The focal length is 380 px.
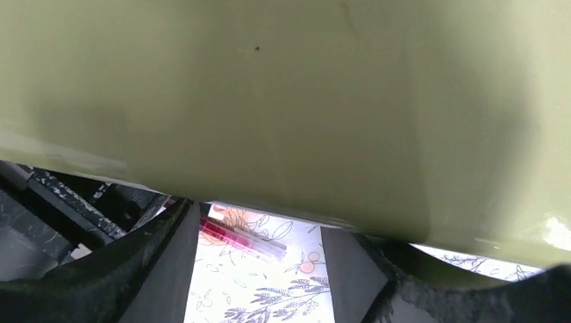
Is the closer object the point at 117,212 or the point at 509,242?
the point at 509,242

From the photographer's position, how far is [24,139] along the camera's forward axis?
0.321 feet

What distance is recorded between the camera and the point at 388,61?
0.276 feet

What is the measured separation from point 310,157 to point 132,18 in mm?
53

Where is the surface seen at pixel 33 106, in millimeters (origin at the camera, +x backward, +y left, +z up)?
(-94, 66, 14)

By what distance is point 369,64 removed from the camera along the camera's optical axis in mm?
85

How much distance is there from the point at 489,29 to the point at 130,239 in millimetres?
97

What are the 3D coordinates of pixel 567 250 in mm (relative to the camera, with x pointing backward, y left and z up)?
(-96, -68, -22)

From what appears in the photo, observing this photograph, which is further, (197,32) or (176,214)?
(176,214)

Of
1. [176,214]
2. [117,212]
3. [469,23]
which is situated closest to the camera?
[469,23]

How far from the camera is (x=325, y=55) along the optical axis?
3.34 inches

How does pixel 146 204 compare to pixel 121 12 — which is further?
pixel 146 204

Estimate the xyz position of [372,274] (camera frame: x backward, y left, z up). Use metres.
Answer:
(-0.083, -0.019, -0.024)

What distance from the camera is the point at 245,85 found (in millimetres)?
88

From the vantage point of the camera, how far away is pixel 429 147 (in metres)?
0.09

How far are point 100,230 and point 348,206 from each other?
0.371ft

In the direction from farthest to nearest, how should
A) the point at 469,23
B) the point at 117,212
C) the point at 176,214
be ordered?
the point at 117,212
the point at 176,214
the point at 469,23

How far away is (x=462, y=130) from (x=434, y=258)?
0.096 feet

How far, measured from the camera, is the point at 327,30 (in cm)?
8.3

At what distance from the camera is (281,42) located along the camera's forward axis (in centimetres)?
8.5

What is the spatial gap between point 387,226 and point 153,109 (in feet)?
0.21

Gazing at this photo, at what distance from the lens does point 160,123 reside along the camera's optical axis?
0.304 feet
